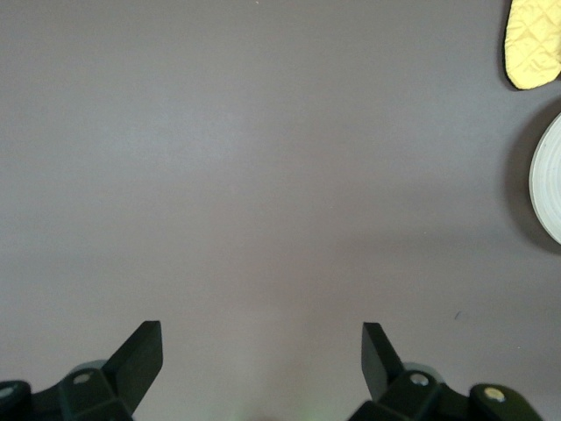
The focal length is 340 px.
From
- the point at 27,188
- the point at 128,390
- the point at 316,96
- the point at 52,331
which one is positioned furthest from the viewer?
the point at 52,331

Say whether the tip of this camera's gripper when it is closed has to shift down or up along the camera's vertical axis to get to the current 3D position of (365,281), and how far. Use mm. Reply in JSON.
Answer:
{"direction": "down", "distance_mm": 66}

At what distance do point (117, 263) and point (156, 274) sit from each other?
0.269 ft

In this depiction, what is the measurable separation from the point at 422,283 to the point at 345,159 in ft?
0.92

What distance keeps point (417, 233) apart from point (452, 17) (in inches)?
14.92

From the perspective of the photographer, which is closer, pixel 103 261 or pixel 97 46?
pixel 97 46

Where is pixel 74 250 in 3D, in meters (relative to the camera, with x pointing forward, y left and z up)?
(0.672, 0.415, -0.072)

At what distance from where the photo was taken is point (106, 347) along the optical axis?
0.70 m

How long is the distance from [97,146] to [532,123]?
79.2 centimetres

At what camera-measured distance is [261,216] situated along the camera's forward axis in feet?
2.11

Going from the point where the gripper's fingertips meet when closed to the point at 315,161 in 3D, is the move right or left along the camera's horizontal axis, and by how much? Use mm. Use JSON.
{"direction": "right", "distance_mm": 68}

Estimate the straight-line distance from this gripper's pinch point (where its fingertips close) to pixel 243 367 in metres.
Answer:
0.59

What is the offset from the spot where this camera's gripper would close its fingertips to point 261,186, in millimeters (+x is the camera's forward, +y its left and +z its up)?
(470, 30, 114)

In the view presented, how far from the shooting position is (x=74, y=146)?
639mm

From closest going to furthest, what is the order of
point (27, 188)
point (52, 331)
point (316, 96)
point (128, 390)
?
point (128, 390) < point (316, 96) < point (27, 188) < point (52, 331)

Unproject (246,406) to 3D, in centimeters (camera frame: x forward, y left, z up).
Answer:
(70.9, 7.7, -40.3)

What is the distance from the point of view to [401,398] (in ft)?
0.32

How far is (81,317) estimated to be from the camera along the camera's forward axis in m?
0.69

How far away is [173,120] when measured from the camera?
62.2cm

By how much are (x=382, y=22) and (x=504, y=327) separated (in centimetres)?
61.4

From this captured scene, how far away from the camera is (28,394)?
0.327ft

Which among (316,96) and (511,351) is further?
(511,351)

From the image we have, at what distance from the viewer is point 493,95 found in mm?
590

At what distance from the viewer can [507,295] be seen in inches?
25.43

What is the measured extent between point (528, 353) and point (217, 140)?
727mm

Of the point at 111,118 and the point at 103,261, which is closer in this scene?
the point at 111,118

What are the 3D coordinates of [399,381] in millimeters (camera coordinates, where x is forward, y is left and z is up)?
(108, -37, -54)
